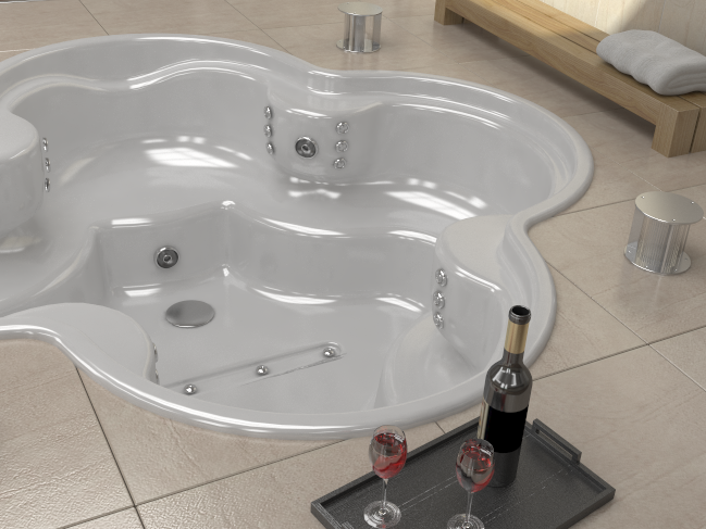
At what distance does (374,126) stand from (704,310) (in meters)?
1.33

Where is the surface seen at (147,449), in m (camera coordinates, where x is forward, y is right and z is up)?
(1.55, -0.32, -0.29)

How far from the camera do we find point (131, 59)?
317cm

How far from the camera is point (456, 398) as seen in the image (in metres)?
1.66

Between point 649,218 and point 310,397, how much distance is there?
3.54ft

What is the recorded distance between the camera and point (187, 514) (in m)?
1.44

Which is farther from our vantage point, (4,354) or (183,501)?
(4,354)

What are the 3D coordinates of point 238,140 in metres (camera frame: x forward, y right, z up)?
(3.25, -0.38, 0.42)

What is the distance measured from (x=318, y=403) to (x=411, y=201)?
31.1 inches

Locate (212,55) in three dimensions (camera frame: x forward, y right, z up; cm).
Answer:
(319, -46, 69)

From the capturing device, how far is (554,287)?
198cm

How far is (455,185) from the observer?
307 centimetres

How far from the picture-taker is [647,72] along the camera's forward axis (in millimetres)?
2643

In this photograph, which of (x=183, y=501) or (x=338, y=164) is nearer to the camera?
(x=183, y=501)

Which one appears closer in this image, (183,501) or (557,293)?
(183,501)

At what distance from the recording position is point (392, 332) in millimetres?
2949

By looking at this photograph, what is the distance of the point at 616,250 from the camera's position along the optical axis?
216 centimetres

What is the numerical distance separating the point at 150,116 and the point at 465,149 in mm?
1054

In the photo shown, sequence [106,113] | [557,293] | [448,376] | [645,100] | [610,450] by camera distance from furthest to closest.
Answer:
[106,113] → [645,100] → [448,376] → [557,293] → [610,450]

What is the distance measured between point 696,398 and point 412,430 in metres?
0.53

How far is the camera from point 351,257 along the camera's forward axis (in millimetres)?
3016

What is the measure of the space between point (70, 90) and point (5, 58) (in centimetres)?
20

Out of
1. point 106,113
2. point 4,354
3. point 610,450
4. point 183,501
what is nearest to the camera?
point 183,501
